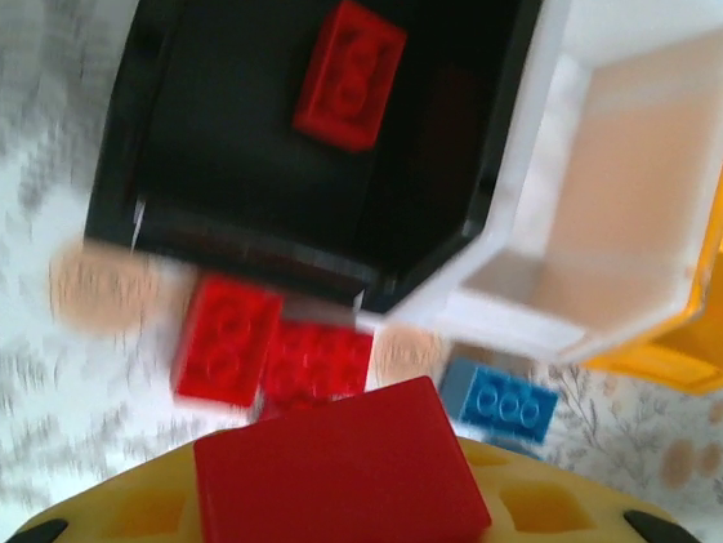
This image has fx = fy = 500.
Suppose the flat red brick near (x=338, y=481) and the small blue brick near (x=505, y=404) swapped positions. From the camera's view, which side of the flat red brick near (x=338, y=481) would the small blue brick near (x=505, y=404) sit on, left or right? left
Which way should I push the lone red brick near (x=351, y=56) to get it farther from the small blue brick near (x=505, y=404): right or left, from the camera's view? left
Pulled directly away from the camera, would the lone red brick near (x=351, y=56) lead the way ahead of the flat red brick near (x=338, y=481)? yes
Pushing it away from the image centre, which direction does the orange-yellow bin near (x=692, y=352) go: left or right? right
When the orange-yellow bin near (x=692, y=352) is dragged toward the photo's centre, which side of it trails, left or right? right
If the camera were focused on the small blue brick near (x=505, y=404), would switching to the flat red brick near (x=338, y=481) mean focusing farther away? no
